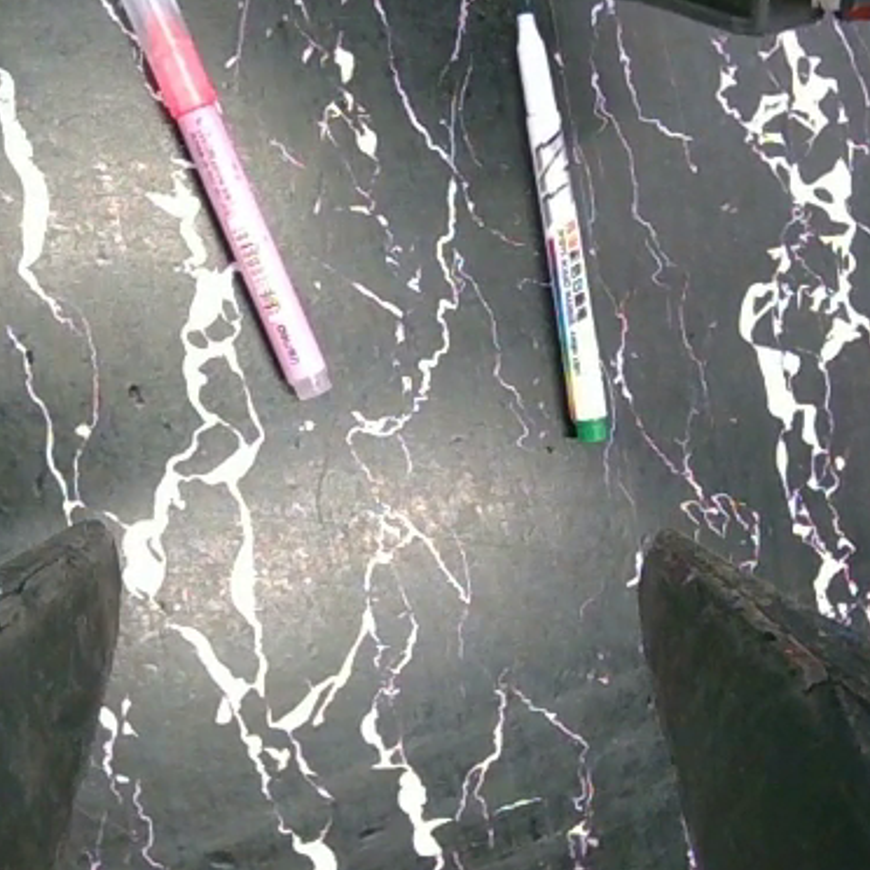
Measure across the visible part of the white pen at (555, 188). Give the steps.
True size: about 12.9 cm
Edges: (529, 11), (593, 439)
Size in the image = sqrt((593 - 529)^2 + (439 - 11)^2) = 433 px
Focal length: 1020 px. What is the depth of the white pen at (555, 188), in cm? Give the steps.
Distance = focal length * true size / size in the image = 1020 * 12.9 / 433 = 30.4 cm
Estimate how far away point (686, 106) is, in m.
0.326
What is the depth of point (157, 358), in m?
0.269
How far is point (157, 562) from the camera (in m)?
0.273
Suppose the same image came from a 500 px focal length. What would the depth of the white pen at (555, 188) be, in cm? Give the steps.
Distance = focal length * true size / size in the image = 500 * 12.9 / 433 = 14.9 cm
